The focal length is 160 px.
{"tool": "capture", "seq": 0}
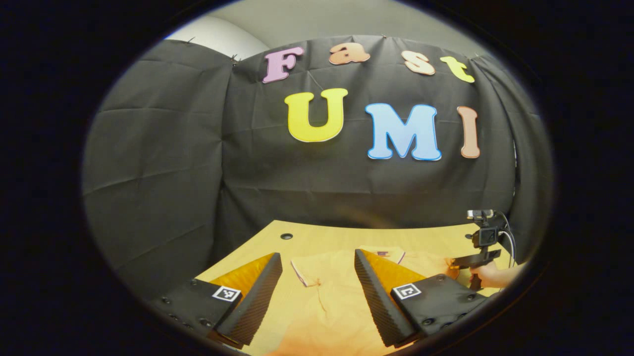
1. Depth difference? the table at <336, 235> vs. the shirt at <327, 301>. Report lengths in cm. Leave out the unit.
38.5
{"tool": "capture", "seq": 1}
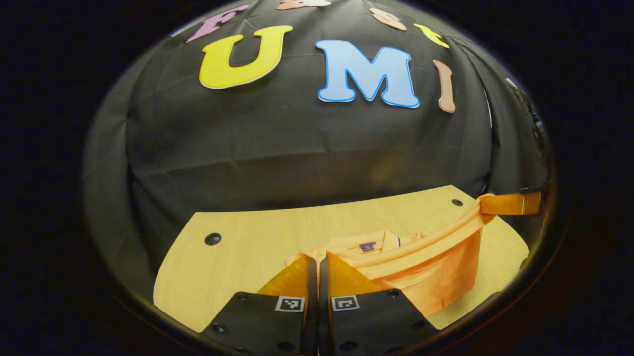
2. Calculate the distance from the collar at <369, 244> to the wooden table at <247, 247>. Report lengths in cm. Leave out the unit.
29.2
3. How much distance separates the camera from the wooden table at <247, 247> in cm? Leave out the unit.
33.3
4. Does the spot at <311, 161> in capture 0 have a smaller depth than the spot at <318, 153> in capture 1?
No
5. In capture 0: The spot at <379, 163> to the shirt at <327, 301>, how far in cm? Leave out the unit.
68.3
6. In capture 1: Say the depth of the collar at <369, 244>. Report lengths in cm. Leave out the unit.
32.8
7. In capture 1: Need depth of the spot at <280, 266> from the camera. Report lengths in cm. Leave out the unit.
28.5
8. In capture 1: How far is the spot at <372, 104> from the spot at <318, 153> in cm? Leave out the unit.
26.8
